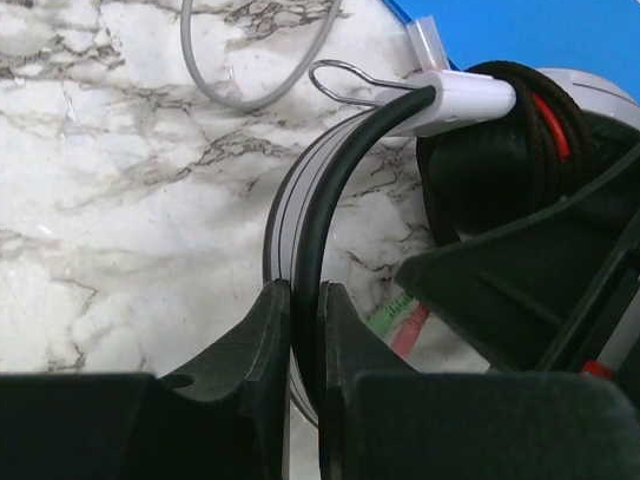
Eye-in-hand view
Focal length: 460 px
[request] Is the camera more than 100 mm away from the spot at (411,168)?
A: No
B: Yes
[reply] B
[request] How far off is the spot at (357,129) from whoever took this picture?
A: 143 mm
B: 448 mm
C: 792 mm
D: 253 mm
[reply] A
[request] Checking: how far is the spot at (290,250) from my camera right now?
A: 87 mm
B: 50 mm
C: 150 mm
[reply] C
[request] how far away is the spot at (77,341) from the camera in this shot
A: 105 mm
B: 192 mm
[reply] B
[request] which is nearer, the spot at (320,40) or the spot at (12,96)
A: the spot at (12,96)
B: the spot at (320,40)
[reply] A
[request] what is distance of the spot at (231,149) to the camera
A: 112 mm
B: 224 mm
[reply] B
